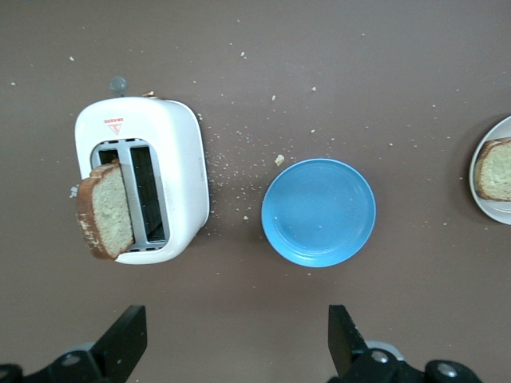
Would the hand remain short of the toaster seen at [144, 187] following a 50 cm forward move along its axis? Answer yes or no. no
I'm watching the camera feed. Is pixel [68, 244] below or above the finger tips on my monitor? above
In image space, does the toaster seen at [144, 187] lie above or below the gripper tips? above
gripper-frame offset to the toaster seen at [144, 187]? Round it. 0.14 m to the left, 0.05 m up, 0.26 m forward
